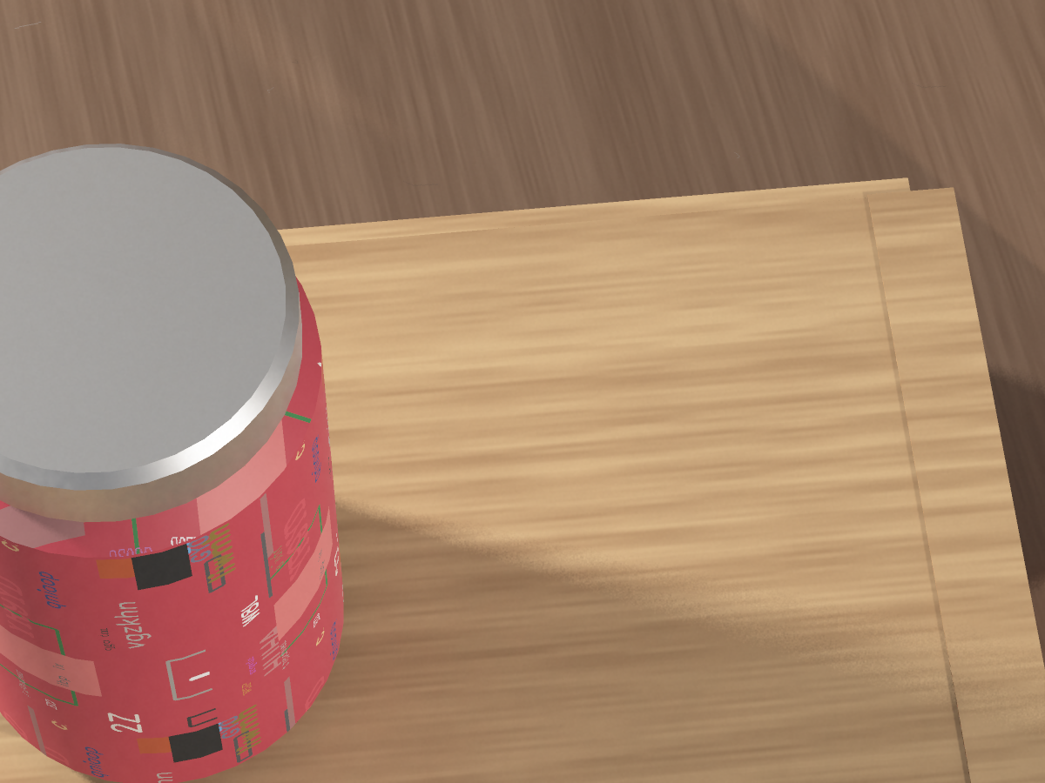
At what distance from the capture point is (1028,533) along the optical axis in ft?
3.12

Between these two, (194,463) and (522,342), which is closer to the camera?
(194,463)

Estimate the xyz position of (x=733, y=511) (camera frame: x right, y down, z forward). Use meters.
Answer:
(0.041, 0.023, 0.675)

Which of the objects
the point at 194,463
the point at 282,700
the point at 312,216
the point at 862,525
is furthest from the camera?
the point at 312,216

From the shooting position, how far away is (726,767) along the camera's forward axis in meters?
0.65

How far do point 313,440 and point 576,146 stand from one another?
1.452 feet

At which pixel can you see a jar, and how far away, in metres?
(158, 469), 0.545 metres

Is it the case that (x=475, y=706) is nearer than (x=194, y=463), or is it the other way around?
(x=194, y=463)

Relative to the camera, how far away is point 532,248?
2.308 ft

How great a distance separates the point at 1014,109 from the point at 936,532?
0.37m

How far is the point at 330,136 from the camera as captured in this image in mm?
1011

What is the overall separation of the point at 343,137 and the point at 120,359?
0.46 metres

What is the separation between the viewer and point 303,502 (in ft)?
1.92

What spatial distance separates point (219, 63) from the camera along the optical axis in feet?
3.36

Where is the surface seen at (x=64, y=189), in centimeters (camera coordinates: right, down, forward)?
(-7.4, -3.3, 56.8)

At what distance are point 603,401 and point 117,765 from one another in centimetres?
12.3

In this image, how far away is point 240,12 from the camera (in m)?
1.03

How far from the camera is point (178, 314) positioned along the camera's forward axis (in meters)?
0.56
